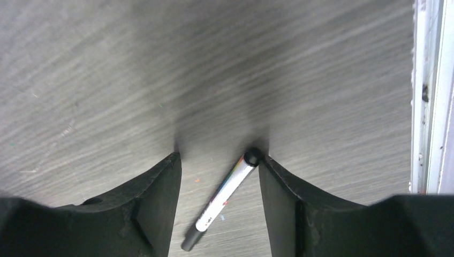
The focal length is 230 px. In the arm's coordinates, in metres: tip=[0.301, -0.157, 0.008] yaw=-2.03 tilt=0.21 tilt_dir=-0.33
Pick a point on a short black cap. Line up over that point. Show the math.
Short black cap: at (254, 155)
Where the gripper would land: (219, 159)
Error right in the picture ≈ 0.021 m
Error up in the picture ≈ 0.012 m
Picture right, in the arm's axes = (cos(yaw), sin(yaw)) = (cos(-2.03), sin(-2.03)) = (-0.443, -0.896)
Picture up, in the arm's axes = (-sin(yaw), cos(yaw)) = (0.896, -0.443)
Move = error right × picture right + error up × picture up = 0.021 × (-0.443, -0.896) + 0.012 × (0.896, -0.443) = (0.001, -0.024) m
Goal = tip + move = (0.301, -0.157) + (0.001, -0.024) = (0.302, -0.181) m
Length of the move = √(0.001² + (-0.024)²) = 0.024 m
Lined up before moving (within 0.02 m)? 0.024 ≥ 0.02, so no
